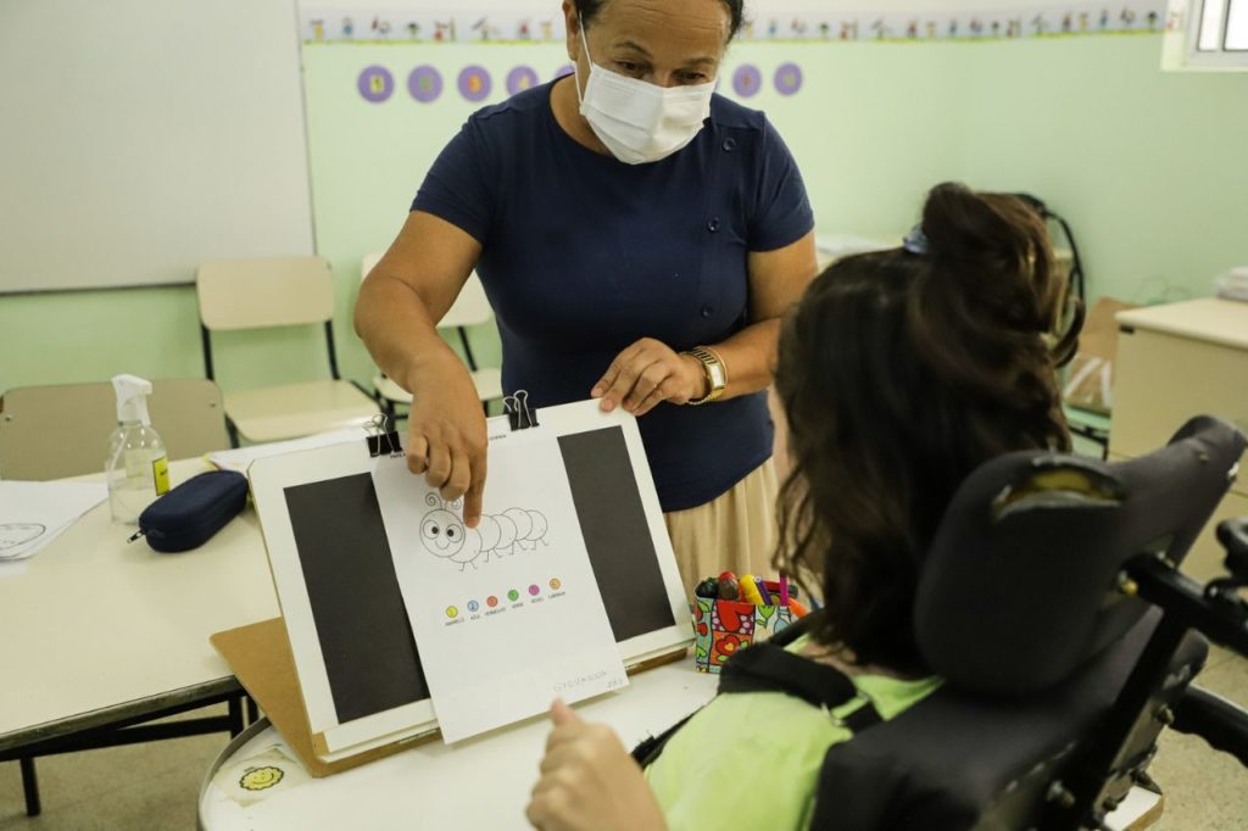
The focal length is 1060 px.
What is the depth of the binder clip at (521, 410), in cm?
118.9
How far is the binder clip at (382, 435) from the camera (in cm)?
111.2
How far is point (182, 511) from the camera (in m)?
1.52
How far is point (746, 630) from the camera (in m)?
1.16
